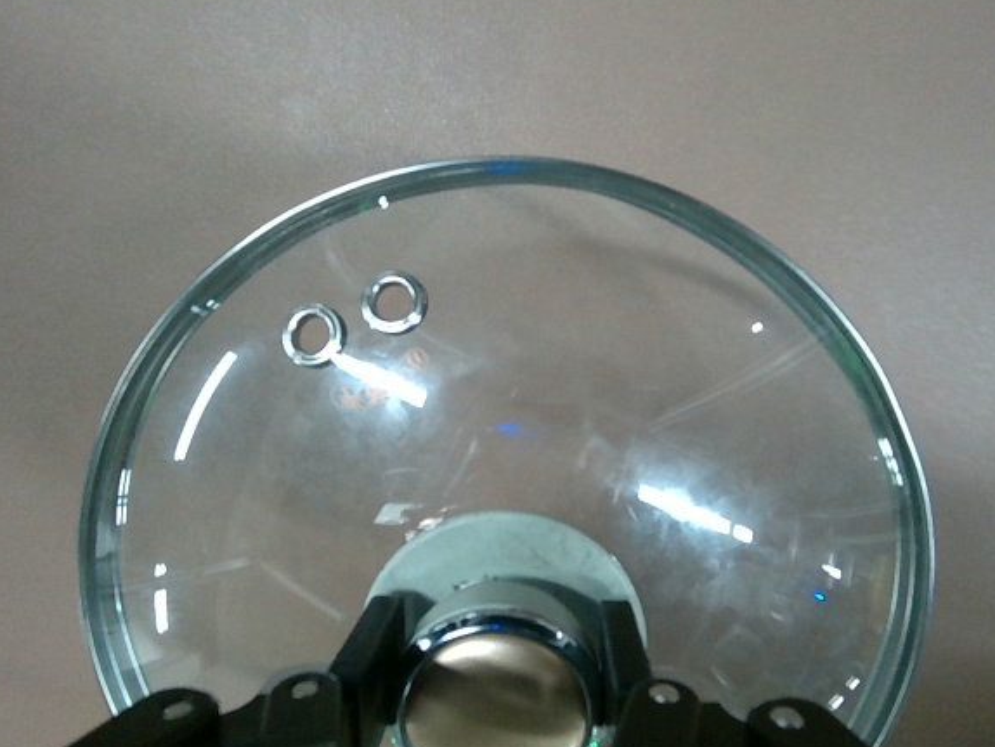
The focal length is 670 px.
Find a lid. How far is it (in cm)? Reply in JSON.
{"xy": [555, 340], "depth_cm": 25.4}
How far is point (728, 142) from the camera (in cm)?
25.4
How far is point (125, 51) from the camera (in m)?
0.257
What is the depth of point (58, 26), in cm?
25.6
